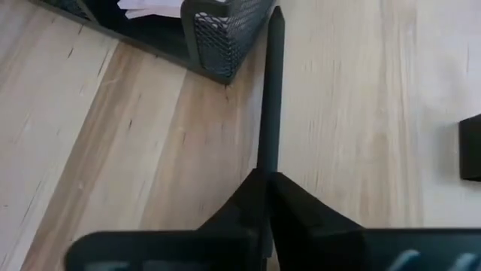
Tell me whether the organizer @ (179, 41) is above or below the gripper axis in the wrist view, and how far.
2.3 inches up.
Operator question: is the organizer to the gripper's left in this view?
Yes.
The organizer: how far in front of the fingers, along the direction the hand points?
Approximately 1.2 inches.
